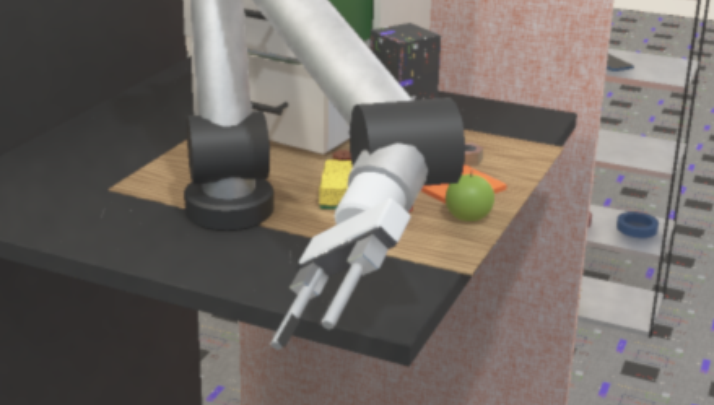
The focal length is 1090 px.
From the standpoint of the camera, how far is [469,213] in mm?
1372

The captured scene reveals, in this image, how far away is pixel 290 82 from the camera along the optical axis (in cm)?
153.7

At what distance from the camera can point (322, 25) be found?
3.758 ft

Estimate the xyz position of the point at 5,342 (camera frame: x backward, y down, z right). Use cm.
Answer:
(-171.7, 22.0, -55.4)

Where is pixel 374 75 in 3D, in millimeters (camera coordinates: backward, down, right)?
(-1096, -129, 18)

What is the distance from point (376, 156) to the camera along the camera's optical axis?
1022 mm

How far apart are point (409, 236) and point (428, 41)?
280 mm

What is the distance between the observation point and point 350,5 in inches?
59.98

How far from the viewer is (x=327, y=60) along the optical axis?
1122 millimetres

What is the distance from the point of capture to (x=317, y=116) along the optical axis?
153.5 centimetres

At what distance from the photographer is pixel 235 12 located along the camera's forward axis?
1334mm

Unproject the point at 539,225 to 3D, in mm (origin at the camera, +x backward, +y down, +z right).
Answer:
(-2030, 42, 339)

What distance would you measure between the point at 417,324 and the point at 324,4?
0.36 meters

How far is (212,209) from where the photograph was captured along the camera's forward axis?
1.35 m
